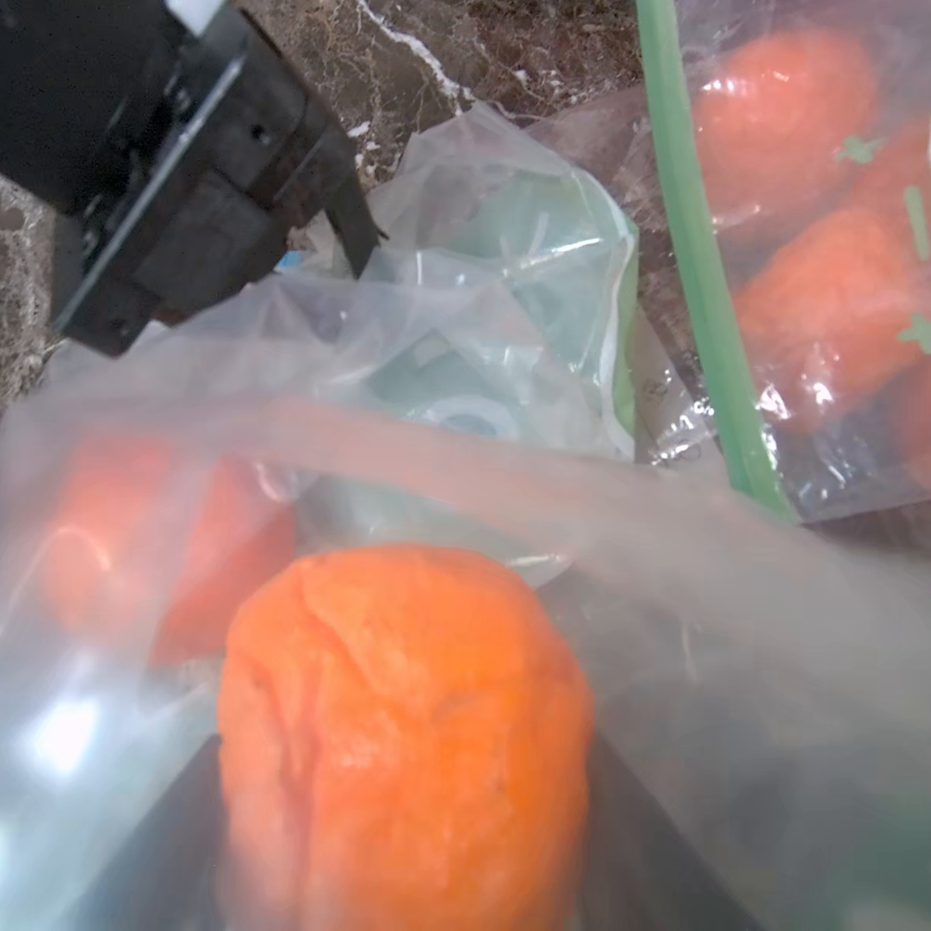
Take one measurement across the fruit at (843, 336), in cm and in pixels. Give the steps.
Physical size ≈ 4.7 cm
Edge pixels: (780, 249), (880, 386)
Apparent size = √((880 − 780)² + (386 − 249)²) = 170 px
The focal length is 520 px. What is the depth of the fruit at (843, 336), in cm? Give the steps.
Distance from the camera = focal length × physical size / apparent size = 520 × 4.7 / 170 = 14.4 cm
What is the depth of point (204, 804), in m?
0.08
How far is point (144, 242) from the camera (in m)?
0.10
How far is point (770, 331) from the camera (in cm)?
15.4
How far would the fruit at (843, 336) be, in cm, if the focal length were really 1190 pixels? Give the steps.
Distance from the camera = focal length × physical size / apparent size = 1190 × 4.7 / 170 = 32.9 cm
